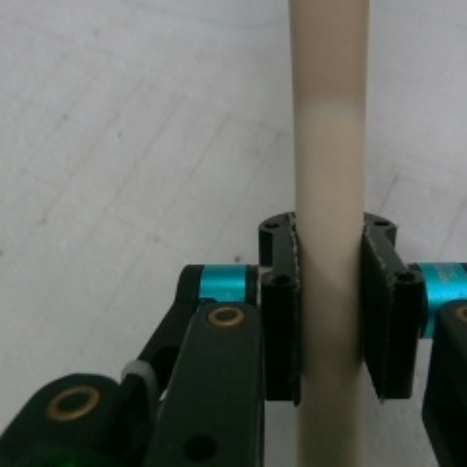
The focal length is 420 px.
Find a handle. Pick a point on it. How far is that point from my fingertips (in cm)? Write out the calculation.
Where the fingertips would meet: at (314, 257), depth ~ 11.2 cm
Handle: at (331, 283), depth ~ 8.6 cm
Ahead = object depth - fingertip depth = 8.6 - 11.2 = -2.6 cm
Right of the fingertips ~ 0.2 cm
Down from the fingertips ~ 0.4 cm
Total distance = sqrt(ahead**2 + right**2 + down**2) = sqrt((-2.6)**2 + 0.2**2 + 0.4**2) = 2.6 cm
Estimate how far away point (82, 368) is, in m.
0.117
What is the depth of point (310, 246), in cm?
8.7
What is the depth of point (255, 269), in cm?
8.8
